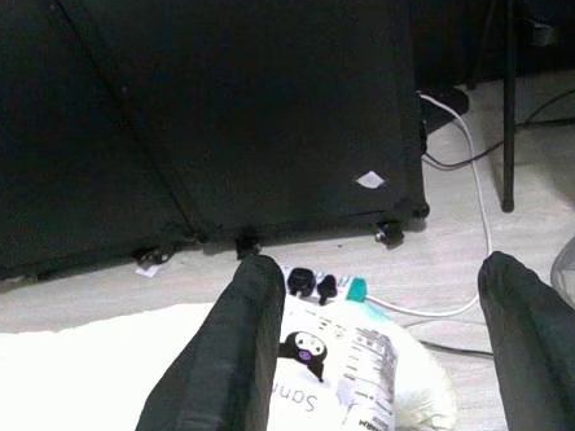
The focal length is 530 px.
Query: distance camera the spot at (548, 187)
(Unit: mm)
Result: Close to 1002 mm.
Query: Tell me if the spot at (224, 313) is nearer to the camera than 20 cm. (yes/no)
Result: Yes.
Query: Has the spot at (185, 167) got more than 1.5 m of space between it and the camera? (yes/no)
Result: No.
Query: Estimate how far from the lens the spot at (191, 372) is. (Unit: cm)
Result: It's about 7.3 cm away.
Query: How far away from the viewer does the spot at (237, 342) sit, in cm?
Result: The depth is 7.7 cm.
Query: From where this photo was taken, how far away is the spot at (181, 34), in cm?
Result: I'd say 69.1 cm.
